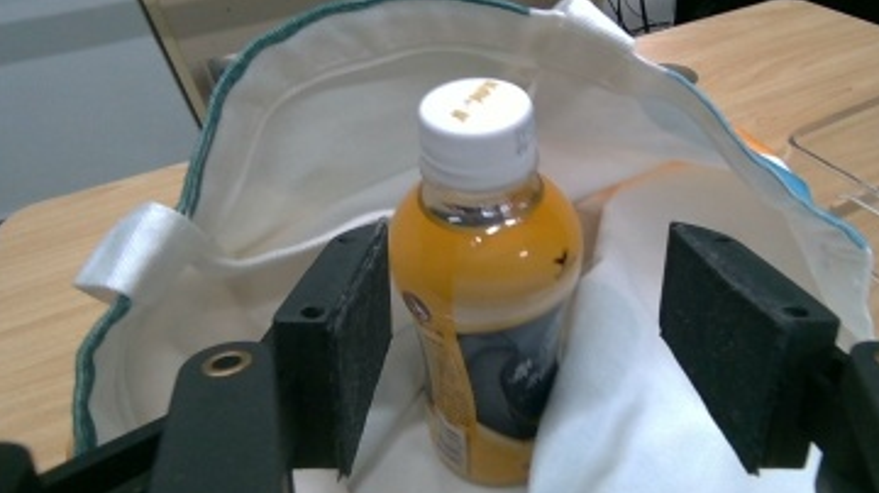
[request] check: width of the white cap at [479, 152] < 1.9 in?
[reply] Yes
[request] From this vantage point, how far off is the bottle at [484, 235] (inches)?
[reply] Roughly 5.7 in from the viewpoint.
